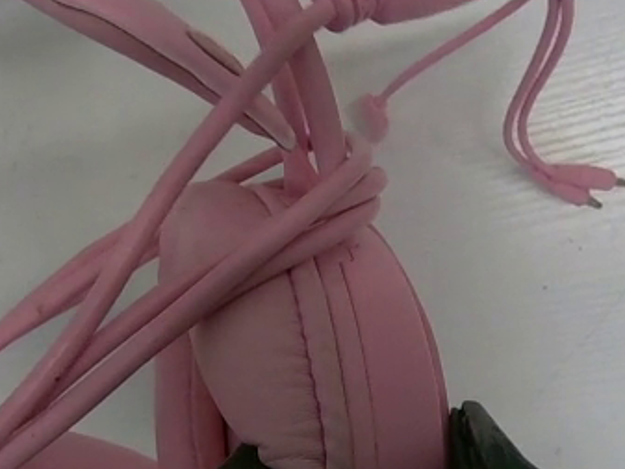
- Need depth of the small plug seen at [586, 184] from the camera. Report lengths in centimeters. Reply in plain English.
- 28.6 cm or so.
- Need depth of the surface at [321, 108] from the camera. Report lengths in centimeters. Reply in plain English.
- 13.2 cm or so.
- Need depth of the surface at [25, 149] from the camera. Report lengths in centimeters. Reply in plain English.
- 32.7 cm or so.
